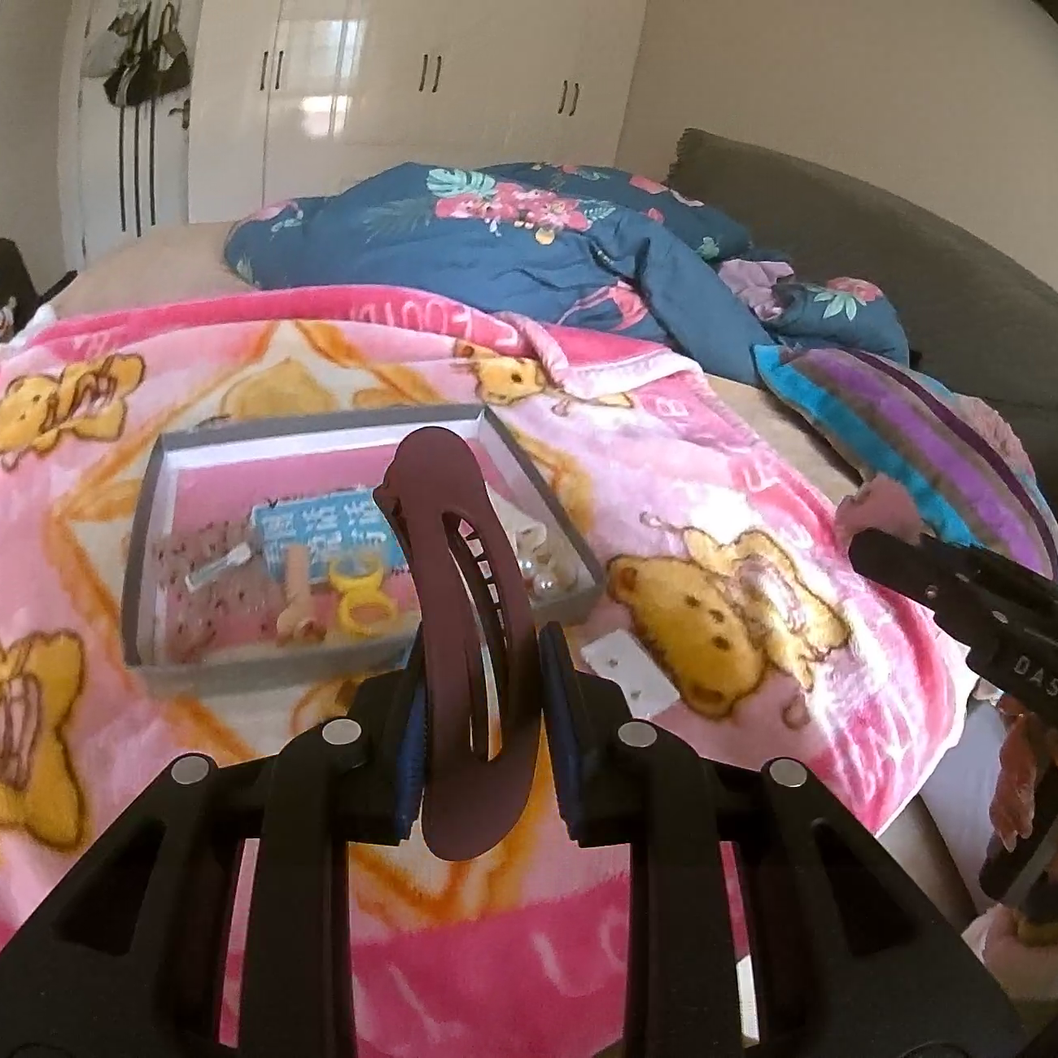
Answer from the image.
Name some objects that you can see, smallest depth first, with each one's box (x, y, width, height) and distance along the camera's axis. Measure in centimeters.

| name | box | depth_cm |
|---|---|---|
| gray storage box | [121, 404, 484, 291] | 24.3 |
| yellow scissors | [328, 552, 71, 85] | 31.4 |
| blue packet | [251, 487, 156, 97] | 36.2 |
| blue floral comforter | [226, 163, 681, 221] | 65.6 |

